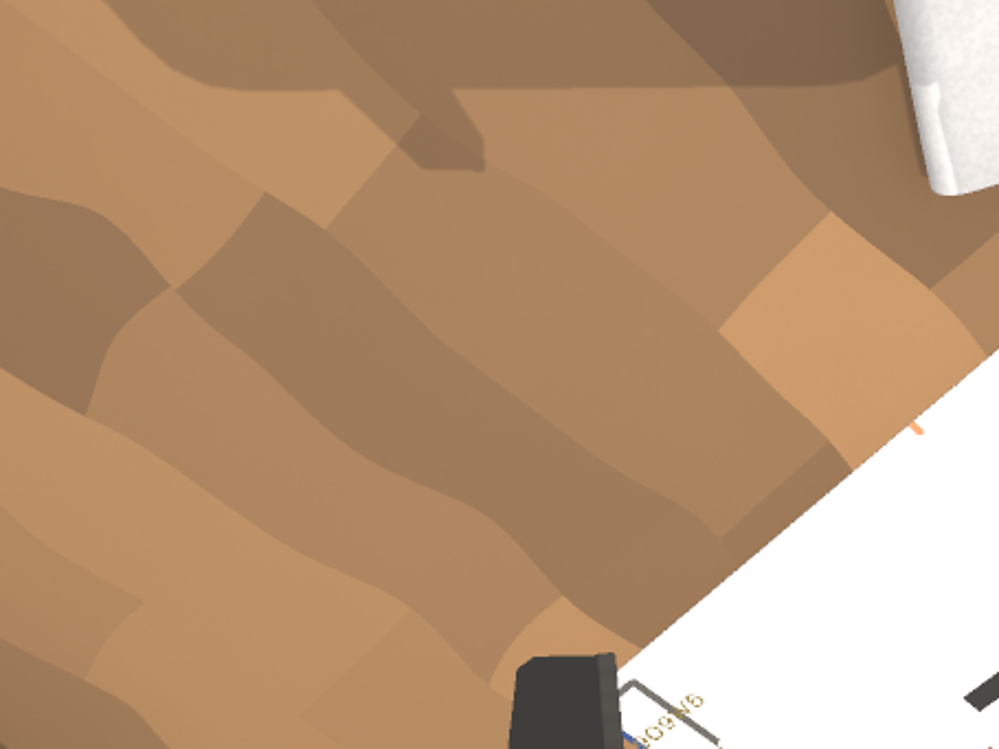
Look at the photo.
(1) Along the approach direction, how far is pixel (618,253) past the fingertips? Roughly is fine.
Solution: about 3 inches
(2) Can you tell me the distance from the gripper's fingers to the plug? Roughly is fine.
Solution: about 3 inches
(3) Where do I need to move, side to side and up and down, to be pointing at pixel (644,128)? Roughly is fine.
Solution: left 1 inch, up 1 inch
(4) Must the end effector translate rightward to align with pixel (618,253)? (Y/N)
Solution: N
